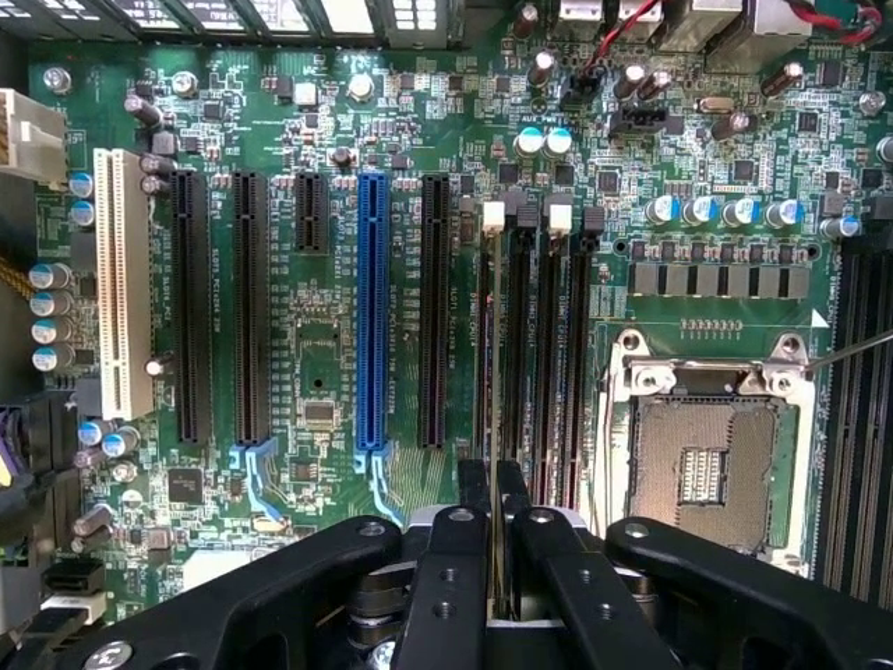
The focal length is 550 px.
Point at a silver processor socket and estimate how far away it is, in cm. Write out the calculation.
Location: (703, 469)
Edge pixels: (597, 443), (810, 453)
Size in pixels = √((810 − 597)² + (453 − 443)²) = 213 px
Physical size ≈ 7.6 cm
Depth = focal length × physical size / size in pixels = 550 × 7.6 / 213 = 19.6 cm
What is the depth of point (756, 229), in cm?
18.5
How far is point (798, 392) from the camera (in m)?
0.19
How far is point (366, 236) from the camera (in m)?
0.18
